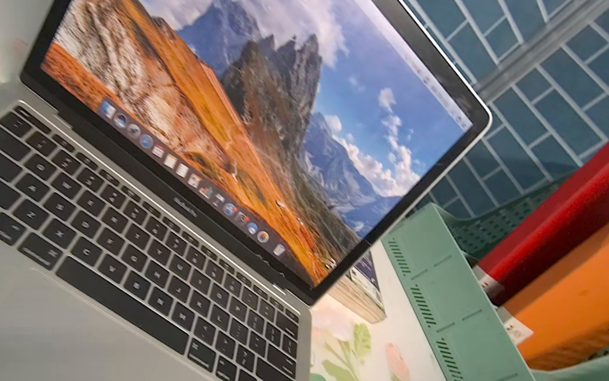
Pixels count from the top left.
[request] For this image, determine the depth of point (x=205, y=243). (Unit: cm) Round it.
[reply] 33 centimetres.
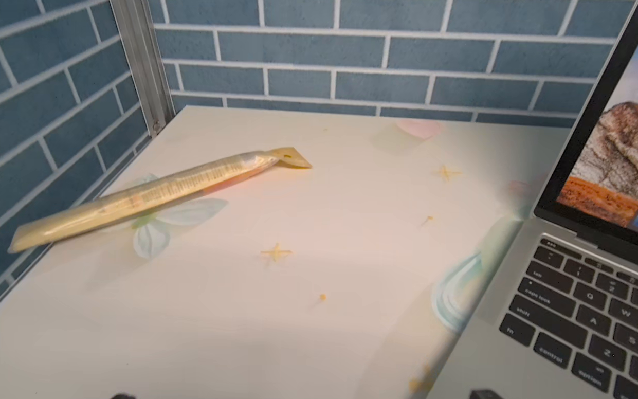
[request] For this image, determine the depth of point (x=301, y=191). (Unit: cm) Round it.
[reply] 33 centimetres.
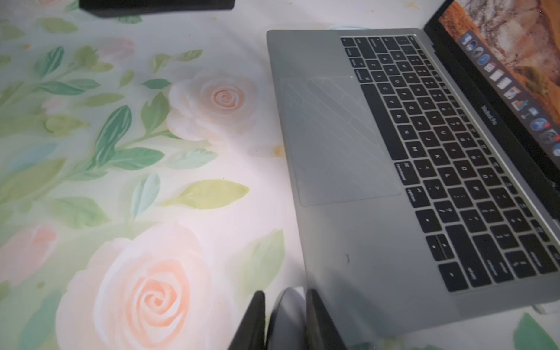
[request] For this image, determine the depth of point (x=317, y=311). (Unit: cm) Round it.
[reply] 8 centimetres.
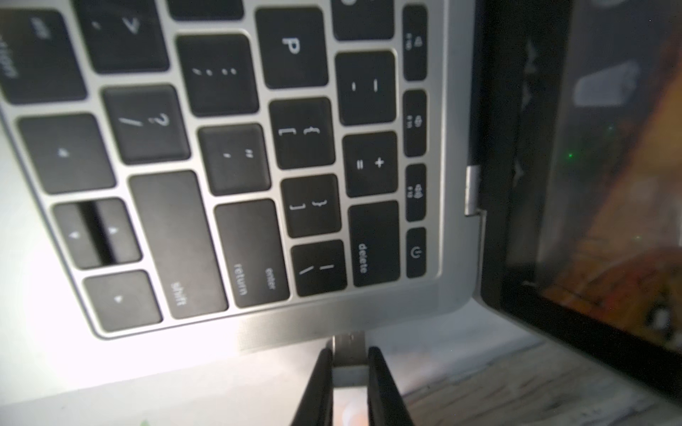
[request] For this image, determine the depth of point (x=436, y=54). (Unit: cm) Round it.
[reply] 7 centimetres.
